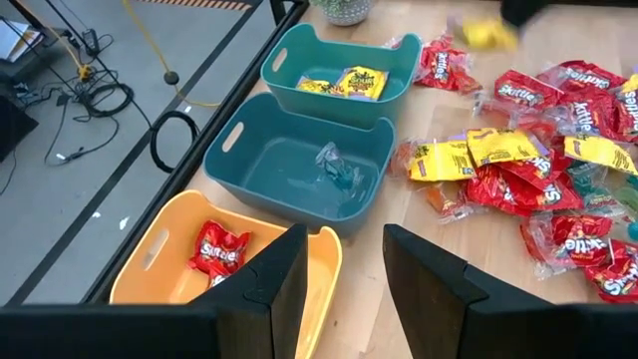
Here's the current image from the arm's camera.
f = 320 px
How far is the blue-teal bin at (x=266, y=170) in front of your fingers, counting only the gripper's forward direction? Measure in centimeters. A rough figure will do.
33 centimeters
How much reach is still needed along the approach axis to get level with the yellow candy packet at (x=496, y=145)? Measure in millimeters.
285 millimeters
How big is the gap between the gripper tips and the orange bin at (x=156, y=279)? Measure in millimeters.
317 millimeters
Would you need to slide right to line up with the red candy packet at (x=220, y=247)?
no
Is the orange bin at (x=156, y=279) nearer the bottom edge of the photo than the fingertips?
yes
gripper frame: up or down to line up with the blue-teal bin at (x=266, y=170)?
down
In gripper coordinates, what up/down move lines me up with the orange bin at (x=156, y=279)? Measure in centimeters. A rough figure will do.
down 16 centimeters
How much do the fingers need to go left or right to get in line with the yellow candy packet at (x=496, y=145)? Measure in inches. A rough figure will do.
right 8 inches
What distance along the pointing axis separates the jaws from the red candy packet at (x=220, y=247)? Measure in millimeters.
229 millimeters
